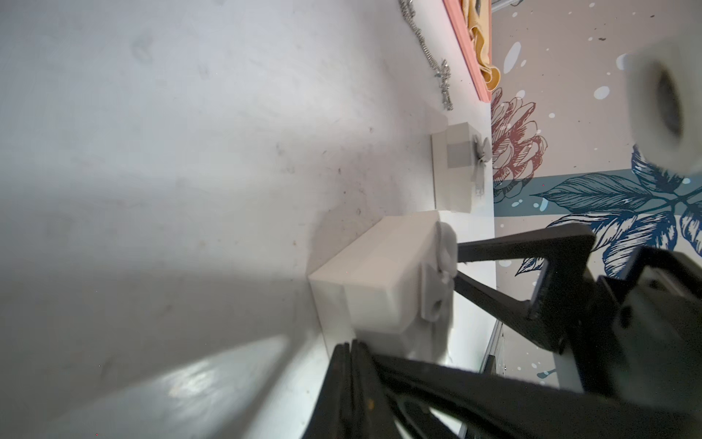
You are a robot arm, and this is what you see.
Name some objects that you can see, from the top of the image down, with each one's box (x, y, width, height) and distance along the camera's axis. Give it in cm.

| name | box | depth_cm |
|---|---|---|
| pink tray | [443, 0, 48, 103] | 36.8 |
| yellow ribbon | [463, 0, 38, 91] | 33.7 |

